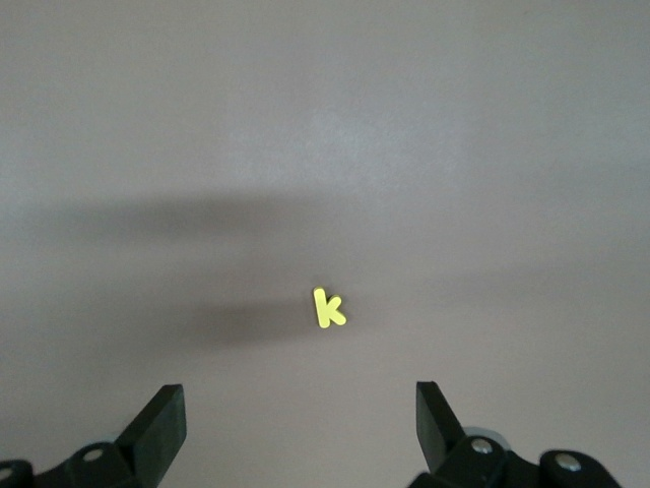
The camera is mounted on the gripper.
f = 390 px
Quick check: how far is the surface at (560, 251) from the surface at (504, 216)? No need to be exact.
0.06 m
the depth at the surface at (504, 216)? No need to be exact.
0.32 m
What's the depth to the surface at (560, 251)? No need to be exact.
0.34 m
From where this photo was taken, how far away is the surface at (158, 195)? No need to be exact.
0.29 m
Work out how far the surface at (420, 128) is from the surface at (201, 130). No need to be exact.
0.17 m
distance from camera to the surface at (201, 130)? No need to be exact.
0.29 m
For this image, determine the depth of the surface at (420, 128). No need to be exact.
0.31 m
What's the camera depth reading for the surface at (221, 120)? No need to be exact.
0.29 m
